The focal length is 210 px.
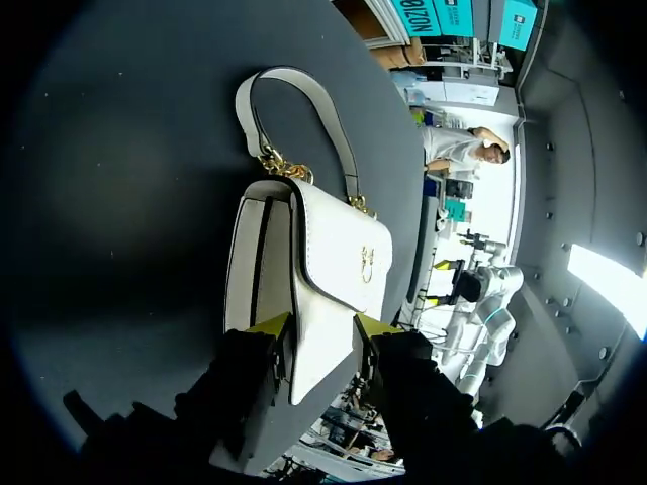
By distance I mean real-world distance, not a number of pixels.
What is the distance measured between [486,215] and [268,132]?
5468 mm

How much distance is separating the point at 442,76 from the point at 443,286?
178.93 inches

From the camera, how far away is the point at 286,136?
0.154 meters

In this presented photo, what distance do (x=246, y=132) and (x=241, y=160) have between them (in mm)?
19

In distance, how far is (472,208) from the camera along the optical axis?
414.0 centimetres

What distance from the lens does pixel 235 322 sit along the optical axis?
0.121 meters

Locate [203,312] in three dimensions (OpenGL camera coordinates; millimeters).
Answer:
(-79, -48, -120)

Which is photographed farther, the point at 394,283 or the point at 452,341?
the point at 452,341

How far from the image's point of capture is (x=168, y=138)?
0.267ft

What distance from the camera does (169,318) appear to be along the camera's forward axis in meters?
0.098

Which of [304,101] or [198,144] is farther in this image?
[304,101]

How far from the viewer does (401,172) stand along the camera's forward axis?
0.474 meters

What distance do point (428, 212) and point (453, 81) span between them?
350.8 cm

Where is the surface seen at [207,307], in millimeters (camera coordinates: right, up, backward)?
(-76, -45, -122)

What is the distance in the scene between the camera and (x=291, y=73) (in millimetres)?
129

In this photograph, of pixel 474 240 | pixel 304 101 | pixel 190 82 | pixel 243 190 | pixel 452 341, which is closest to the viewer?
pixel 190 82

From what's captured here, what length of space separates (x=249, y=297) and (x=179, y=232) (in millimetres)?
56

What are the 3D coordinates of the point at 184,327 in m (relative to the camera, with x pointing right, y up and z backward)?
(-0.088, -0.056, -0.107)

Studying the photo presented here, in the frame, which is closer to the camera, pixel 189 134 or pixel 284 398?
pixel 189 134

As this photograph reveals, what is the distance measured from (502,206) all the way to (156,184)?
5.677m

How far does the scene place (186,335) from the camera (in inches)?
4.27

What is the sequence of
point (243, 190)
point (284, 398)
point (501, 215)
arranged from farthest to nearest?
point (501, 215) > point (284, 398) > point (243, 190)

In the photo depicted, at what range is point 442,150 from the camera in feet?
4.631
